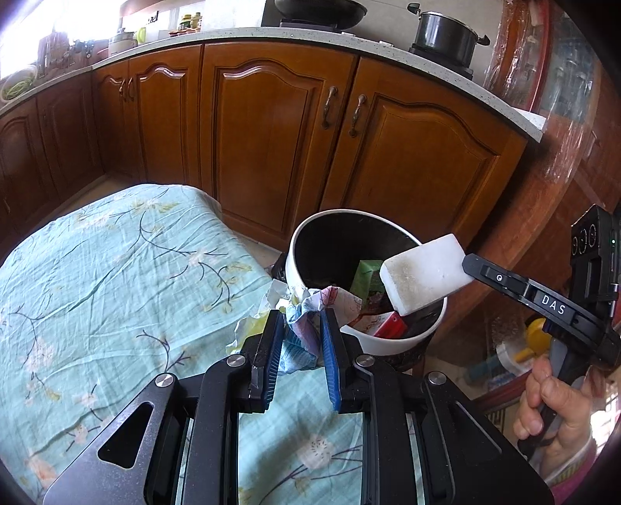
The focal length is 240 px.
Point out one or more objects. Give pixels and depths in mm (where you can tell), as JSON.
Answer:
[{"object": "block", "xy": [425, 272], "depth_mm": 180}, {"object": "white-rimmed trash bin", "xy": [310, 237], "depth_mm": 303}, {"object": "pot", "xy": [444, 37]}, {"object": "teal floral cloth", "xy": [116, 280], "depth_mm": 214}, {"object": "crumpled colourful wrapper", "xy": [310, 306], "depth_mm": 122}]

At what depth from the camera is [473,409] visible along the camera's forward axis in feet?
0.154

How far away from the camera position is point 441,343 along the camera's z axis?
0.665m

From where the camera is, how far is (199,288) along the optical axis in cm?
23.2

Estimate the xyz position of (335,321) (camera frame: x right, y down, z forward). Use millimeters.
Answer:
(17, 31, 108)

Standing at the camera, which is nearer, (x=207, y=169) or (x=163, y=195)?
(x=163, y=195)

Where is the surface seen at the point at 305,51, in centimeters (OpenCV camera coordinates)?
(1.6, -47.7, 40.9)

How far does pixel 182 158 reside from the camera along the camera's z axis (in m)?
0.774

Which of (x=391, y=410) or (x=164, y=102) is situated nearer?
(x=391, y=410)

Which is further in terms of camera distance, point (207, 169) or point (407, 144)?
point (207, 169)

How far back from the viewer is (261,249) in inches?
35.16

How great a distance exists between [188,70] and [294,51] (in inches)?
14.41

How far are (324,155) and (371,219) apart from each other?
32.4 centimetres

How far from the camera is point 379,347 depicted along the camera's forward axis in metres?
0.198

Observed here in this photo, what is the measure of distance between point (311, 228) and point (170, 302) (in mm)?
186

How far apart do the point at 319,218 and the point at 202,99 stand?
61.4cm

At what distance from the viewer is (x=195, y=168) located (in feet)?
2.558

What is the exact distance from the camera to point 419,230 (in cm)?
60.7
